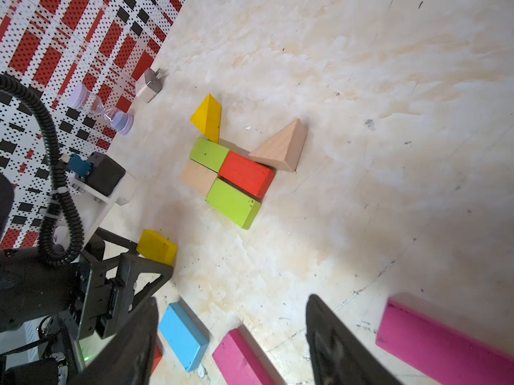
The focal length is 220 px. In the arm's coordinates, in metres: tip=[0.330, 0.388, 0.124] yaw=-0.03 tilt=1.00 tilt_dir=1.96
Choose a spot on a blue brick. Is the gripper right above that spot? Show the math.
Blue brick: pixel (187, 341)
Going straight down, the gripper lands at: (299, 303)
Offset right in the picture ≈ -0.113 m
Offset up in the picture ≈ -0.035 m
Picture right, in the arm's axes = (cos(yaw), sin(yaw)) = (cos(-0.03), sin(-0.03)) = (1.000, -0.030)
Picture up, in the arm's axes = (-sin(yaw), cos(yaw)) = (0.030, 1.000)
Move = offset right × picture right + offset up × picture up = -0.113 × (1.000, -0.030) + (-0.035) × (0.030, 1.000) = (-0.114, -0.032) m
New position = tip + move = (0.330, 0.388) + (-0.114, -0.032) = (0.216, 0.356) m
Distance to move = √((-0.114)² + (-0.032)²) = 0.118 m
Lined up (within 0.02 m)? 0.118 ≥ 0.02, so no
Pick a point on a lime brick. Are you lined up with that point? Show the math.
Lime brick: pixel (228, 199)
Going straight down, the gripper lands at: (299, 303)
Offset right in the picture ≈ -0.060 m
Offset up in the picture ≈ 0.093 m
Picture right, in the arm's axes = (cos(yaw), sin(yaw)) = (cos(-0.03), sin(-0.03)) = (1.000, -0.030)
Picture up, in the arm's axes = (-sin(yaw), cos(yaw)) = (0.030, 1.000)
Move = offset right × picture right + offset up × picture up = -0.060 × (1.000, -0.030) + 0.093 × (0.030, 1.000) = (-0.057, 0.095) m
New position = tip + move = (0.330, 0.388) + (-0.057, 0.095) = (0.273, 0.483) m
Distance to move = √((-0.057)² + 0.095²) = 0.111 m
Lined up (within 0.02 m)? 0.111 ≥ 0.02, so no
